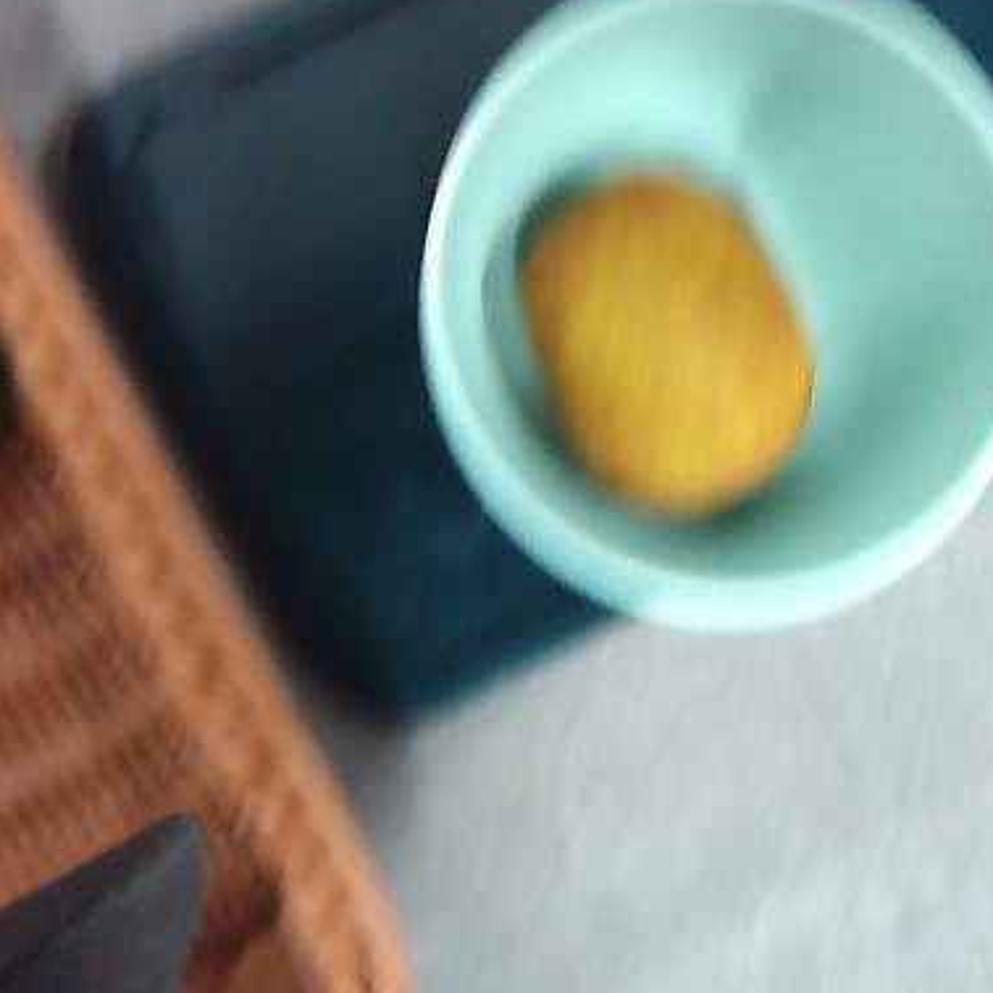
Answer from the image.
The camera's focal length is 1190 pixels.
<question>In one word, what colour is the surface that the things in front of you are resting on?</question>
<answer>Grey</answer>
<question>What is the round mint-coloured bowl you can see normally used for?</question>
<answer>It is normally used for holding or serving food.</answer>
<question>What's the spatial distance between the mint-green bowl located at (918, 187) and the brownish-orange fruit located at (668, 342)? Report lengths in inches. Leave out the unit.</question>
<answer>2.6</answer>
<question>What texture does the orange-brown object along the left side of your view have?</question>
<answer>A woven, basket-like texture</answer>
